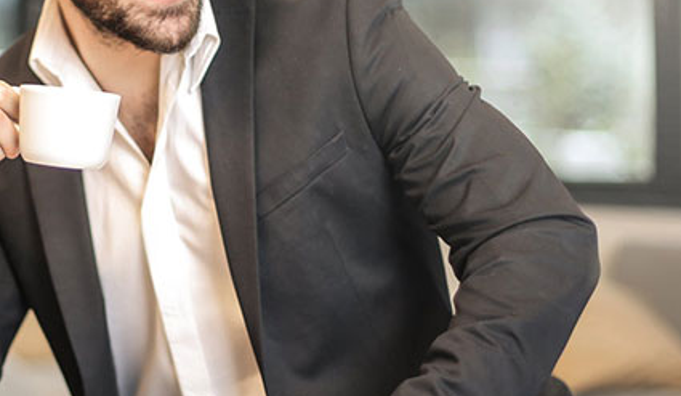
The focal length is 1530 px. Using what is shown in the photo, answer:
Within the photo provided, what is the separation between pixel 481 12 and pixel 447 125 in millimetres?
3275

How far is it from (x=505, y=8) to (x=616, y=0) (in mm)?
360

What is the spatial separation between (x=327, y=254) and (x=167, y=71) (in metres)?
0.28

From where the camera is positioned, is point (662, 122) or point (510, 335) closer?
point (510, 335)

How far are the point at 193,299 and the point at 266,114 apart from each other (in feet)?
0.72

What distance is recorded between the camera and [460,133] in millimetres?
1530

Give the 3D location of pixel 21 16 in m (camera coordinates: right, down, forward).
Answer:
(-1.16, -0.66, 5.48)

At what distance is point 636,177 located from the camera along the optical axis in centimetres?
452

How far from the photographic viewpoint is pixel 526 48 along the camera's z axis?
469 cm

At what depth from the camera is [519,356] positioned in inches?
54.8

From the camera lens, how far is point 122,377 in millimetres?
1729

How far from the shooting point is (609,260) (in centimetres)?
400

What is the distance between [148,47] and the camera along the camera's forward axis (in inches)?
64.3

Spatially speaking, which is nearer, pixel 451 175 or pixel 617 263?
pixel 451 175

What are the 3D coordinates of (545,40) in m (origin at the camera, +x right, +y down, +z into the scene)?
(0.61, -0.47, 4.65)

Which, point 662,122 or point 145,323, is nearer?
point 145,323

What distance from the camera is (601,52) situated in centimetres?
455

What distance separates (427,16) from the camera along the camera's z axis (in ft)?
15.9

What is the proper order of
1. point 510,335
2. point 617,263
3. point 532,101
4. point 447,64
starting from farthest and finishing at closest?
point 532,101
point 617,263
point 447,64
point 510,335

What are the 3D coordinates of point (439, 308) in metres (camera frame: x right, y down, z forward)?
(0.11, 0.12, 1.70)

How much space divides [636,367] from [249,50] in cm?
222

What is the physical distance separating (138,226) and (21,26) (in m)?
3.95

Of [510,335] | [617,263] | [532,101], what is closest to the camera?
[510,335]
